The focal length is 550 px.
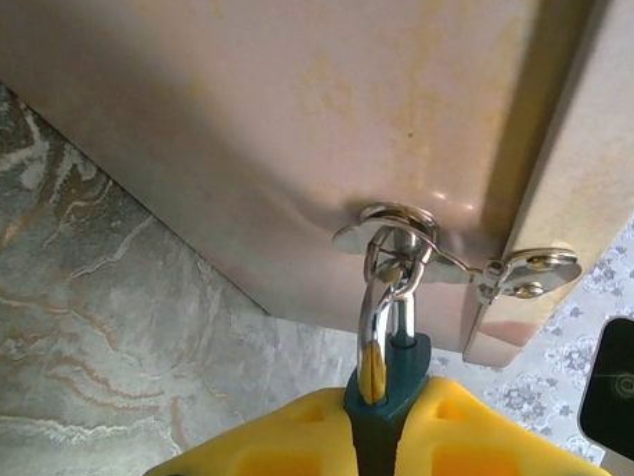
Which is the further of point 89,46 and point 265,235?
point 265,235

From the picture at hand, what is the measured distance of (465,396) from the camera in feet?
0.269

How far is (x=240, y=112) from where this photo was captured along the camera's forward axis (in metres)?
0.067

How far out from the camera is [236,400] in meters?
0.184

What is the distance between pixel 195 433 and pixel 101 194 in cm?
8.5

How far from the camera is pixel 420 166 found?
2.66 inches

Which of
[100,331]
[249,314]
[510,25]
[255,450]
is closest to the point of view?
[510,25]

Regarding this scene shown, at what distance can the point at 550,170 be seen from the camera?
5.9 cm

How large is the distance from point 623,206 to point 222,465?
5.8 cm

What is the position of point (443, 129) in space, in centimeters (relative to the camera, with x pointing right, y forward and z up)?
(1.4, 5.9, 1.2)

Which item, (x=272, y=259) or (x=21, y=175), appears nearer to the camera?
(x=21, y=175)

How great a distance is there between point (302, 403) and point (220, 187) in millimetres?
38

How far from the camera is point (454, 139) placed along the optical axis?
60 millimetres

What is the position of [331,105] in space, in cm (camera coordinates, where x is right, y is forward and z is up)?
(0.2, 6.1, 1.5)

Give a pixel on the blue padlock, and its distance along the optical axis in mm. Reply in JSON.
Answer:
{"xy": [385, 399], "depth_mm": 82}

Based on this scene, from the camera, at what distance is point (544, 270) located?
8.2cm

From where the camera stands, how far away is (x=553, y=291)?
0.096 meters

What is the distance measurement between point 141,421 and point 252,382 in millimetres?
69
